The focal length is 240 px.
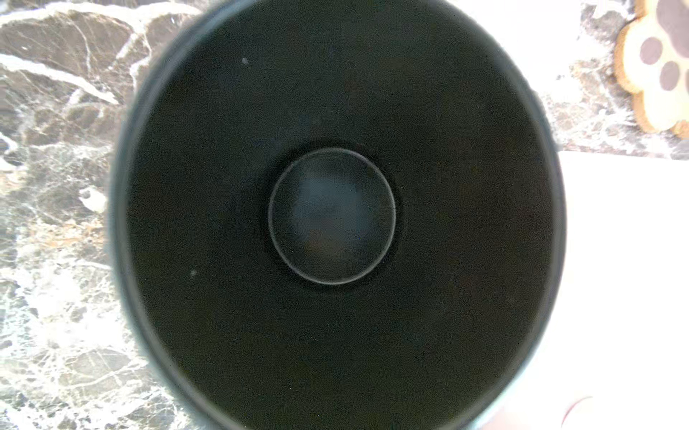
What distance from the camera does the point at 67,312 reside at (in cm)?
14.2

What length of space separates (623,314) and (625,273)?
0.106 feet

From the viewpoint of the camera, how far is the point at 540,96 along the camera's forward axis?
0.599 feet

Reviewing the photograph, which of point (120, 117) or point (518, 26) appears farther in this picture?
point (518, 26)

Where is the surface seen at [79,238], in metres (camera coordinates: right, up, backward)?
(-0.154, -0.013, -0.141)

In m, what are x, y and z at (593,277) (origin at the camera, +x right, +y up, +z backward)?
(0.203, -0.047, -0.194)

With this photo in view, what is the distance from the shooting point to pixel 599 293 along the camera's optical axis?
0.641 feet

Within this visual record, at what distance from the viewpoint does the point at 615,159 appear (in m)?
0.18

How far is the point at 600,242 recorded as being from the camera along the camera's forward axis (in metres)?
0.19

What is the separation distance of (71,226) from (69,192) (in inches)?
0.72

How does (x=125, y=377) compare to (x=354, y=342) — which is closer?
(x=354, y=342)

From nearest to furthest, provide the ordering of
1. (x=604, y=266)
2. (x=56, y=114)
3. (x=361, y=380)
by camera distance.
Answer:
(x=361, y=380)
(x=56, y=114)
(x=604, y=266)

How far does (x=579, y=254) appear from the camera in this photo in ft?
0.62

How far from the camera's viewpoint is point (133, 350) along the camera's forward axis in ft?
0.49

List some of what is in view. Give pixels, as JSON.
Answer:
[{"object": "held black mug", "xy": [332, 215]}]

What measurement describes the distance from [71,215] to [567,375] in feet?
1.20

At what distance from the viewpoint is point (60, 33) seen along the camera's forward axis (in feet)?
0.45

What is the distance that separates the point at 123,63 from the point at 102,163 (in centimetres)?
5.6
